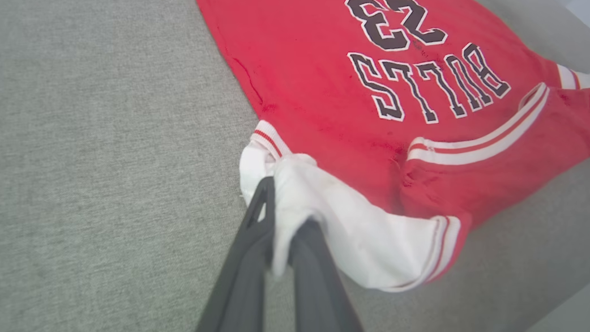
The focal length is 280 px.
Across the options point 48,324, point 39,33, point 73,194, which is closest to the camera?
point 48,324

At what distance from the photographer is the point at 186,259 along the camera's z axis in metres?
0.145

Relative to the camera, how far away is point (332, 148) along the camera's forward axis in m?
0.188

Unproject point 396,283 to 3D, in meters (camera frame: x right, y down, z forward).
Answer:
(0.047, 0.054, 0.127)

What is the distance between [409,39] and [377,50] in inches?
1.77

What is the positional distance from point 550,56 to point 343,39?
290mm

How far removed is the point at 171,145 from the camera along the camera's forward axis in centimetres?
16.7

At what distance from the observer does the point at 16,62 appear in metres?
0.171

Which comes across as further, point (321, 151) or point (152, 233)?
point (321, 151)

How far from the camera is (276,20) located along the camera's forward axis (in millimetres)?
242

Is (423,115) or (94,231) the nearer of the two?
(94,231)

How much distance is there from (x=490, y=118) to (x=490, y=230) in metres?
0.099

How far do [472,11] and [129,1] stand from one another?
360 mm

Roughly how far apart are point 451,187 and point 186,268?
17.4cm

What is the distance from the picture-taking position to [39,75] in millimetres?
170

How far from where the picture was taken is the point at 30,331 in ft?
0.385

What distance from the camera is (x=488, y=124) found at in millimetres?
232

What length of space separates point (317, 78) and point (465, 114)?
5.13 inches

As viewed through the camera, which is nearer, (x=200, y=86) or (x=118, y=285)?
(x=118, y=285)

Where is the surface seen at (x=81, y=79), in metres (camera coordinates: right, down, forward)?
(-0.139, -0.056, 0.174)

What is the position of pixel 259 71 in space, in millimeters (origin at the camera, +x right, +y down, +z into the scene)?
(-27, -70, 205)

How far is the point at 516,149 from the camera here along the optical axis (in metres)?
0.212

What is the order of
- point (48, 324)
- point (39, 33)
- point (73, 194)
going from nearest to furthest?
point (48, 324), point (73, 194), point (39, 33)
